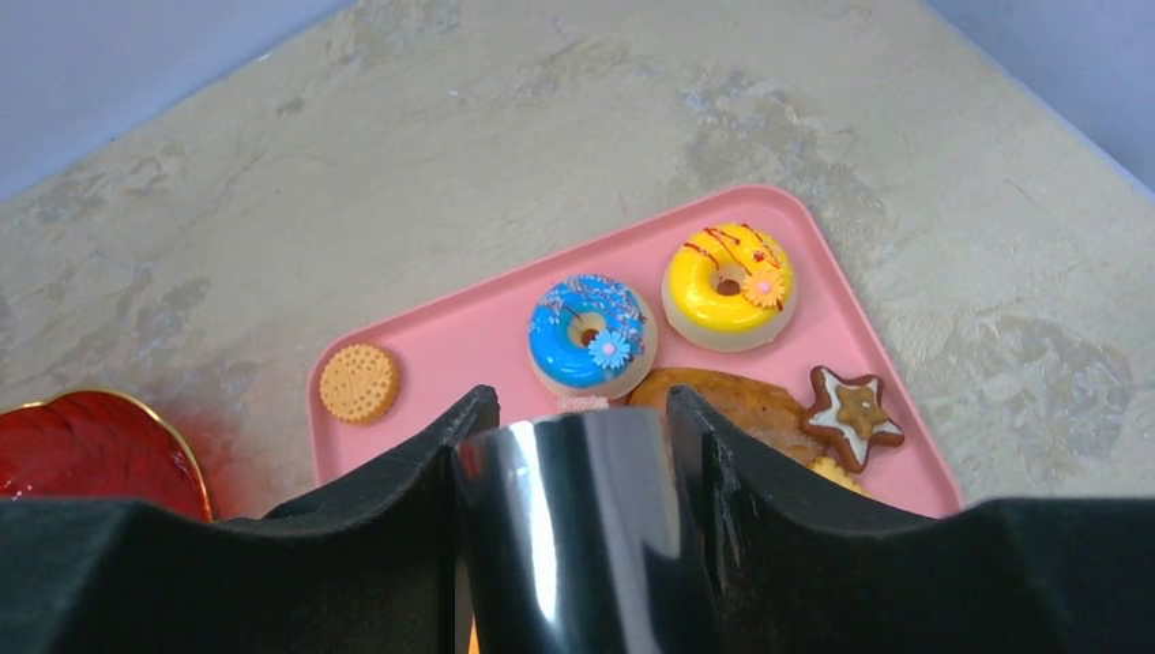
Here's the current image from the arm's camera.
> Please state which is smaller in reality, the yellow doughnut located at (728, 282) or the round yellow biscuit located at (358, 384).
round yellow biscuit
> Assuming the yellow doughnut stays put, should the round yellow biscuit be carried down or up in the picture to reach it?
up
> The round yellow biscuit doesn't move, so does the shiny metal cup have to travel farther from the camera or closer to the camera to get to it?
farther
